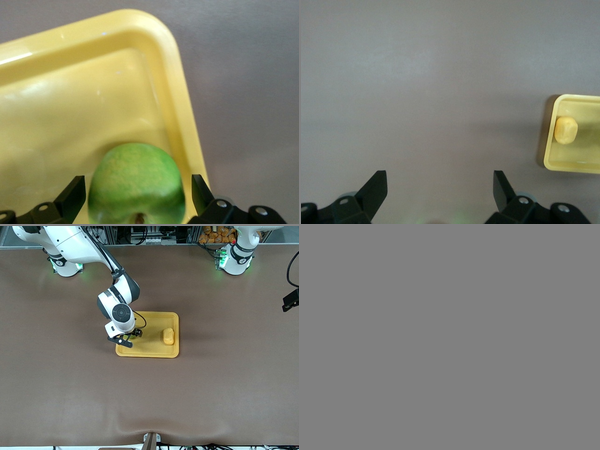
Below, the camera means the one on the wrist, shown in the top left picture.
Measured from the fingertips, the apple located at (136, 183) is 4 cm away.
